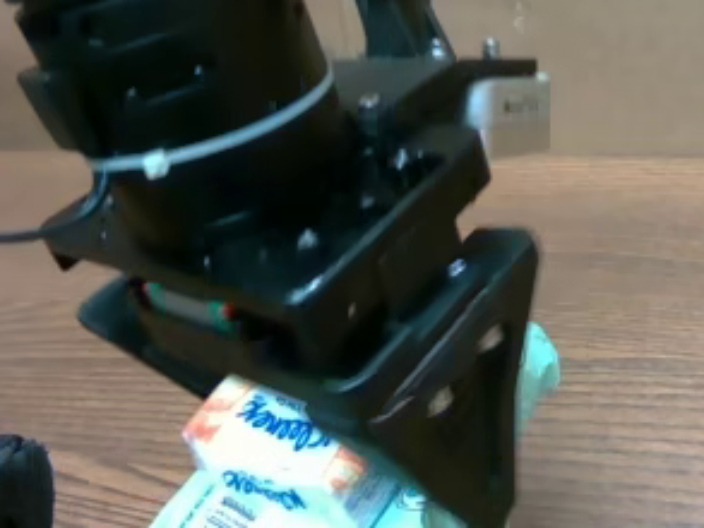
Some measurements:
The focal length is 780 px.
- For my depth test, please say which of the spot at 63,375 and the spot at 287,378 is the farther object. Tell me briefly.
- The spot at 63,375, it's more distant.
- For my depth test, please say which of the spot at 681,421 and the spot at 147,150 is the farther object. Tell me briefly.
- The spot at 681,421, it's more distant.
- For my depth test, please say which of the spot at 376,90 and the spot at 68,104 is the farther object. Tell me briefly.
- The spot at 376,90, it's more distant.
- From this vantage point, how far off is the spot at 330,471? Tell me briefly.
- Approximately 17.0 cm.
